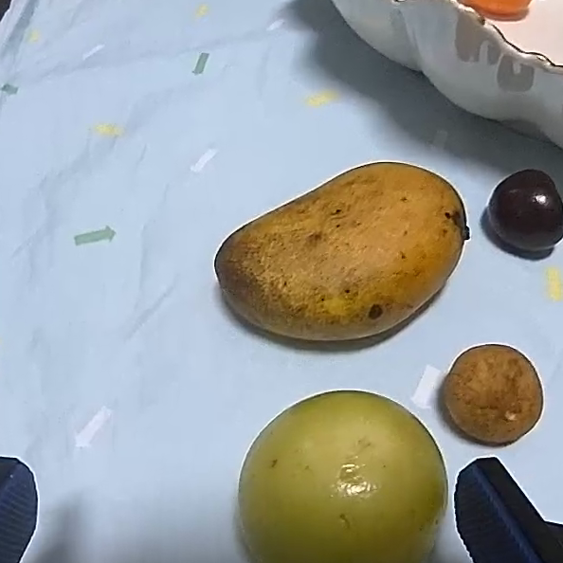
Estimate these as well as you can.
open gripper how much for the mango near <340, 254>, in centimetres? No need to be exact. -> Around 5 centimetres across.
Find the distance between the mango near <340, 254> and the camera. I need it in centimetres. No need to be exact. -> The mango near <340, 254> sits about 15 centimetres away.
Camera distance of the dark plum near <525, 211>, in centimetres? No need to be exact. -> It's about 17 centimetres away.
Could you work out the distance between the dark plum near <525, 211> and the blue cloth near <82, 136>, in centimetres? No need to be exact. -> 18 centimetres or so.
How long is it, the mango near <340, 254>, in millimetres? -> I'd guess 73 millimetres.
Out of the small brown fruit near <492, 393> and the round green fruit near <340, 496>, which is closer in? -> The round green fruit, I think.
